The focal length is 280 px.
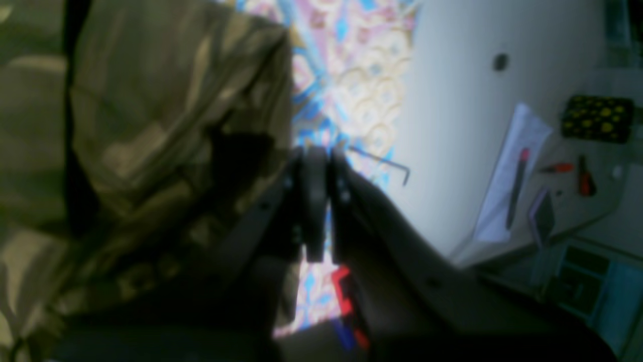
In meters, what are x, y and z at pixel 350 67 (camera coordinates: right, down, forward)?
(0.023, -0.094, 0.226)

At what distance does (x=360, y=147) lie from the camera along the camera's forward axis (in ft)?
0.829

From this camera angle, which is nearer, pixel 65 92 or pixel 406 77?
pixel 65 92

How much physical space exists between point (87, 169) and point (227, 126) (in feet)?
0.255

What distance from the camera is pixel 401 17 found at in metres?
0.242

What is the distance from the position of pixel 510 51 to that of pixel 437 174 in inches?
7.66

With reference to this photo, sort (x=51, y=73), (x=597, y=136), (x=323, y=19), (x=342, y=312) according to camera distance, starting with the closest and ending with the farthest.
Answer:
1. (x=51, y=73)
2. (x=323, y=19)
3. (x=342, y=312)
4. (x=597, y=136)

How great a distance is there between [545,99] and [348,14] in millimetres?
425

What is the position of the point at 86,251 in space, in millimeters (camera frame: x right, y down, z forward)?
(-134, 40, 155)

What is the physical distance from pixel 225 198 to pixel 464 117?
0.960ft

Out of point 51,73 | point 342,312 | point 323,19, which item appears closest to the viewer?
point 51,73

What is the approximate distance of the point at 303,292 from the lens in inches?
9.98

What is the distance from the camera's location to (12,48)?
123 mm

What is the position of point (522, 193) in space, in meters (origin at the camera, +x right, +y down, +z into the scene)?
(0.357, 0.022, 0.490)

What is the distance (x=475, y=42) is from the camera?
310 millimetres

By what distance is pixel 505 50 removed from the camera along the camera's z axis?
0.348 m

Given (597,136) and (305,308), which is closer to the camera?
(305,308)

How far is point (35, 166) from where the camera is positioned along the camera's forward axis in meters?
0.137

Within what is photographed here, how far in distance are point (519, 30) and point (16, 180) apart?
0.505m

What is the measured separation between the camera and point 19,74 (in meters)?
0.127

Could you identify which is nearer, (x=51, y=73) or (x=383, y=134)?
(x=51, y=73)

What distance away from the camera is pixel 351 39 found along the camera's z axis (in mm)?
220

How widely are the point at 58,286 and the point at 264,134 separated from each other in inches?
5.78
